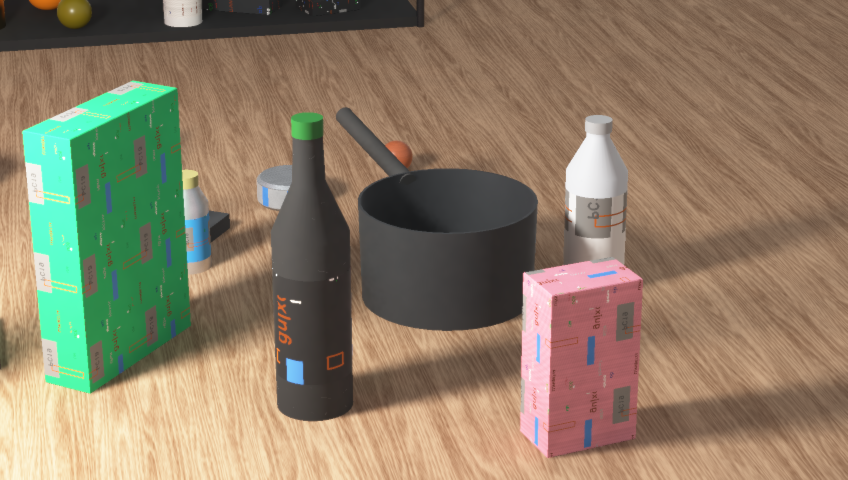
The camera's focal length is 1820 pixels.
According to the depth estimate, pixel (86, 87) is 9 ft from the camera.
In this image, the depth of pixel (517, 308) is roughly 7 ft.
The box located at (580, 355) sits 6 ft from the camera.
